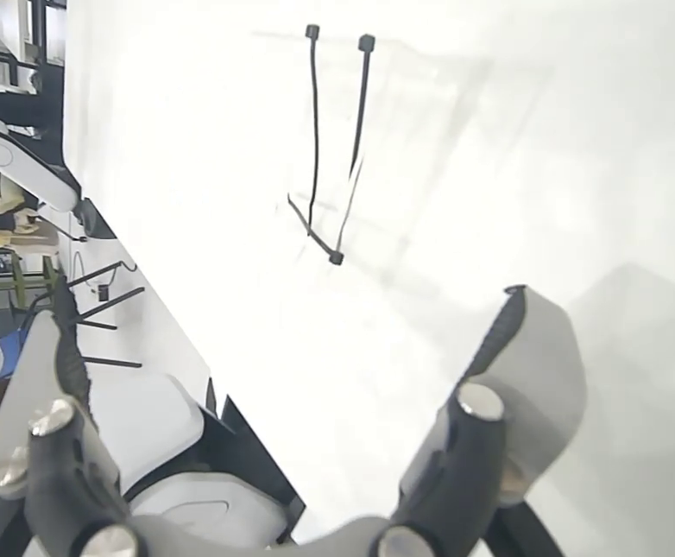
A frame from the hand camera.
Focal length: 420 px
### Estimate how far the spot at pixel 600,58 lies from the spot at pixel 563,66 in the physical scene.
Close to 0.010 m.

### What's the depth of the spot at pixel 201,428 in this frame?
Approximately 0.535 m.

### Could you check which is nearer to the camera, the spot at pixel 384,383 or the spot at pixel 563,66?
It's the spot at pixel 563,66.

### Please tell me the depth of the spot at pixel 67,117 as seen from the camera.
0.613 m or so.

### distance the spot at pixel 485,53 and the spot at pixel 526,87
It comes to 0.021 m.

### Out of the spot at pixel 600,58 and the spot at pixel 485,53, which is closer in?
That would be the spot at pixel 600,58.

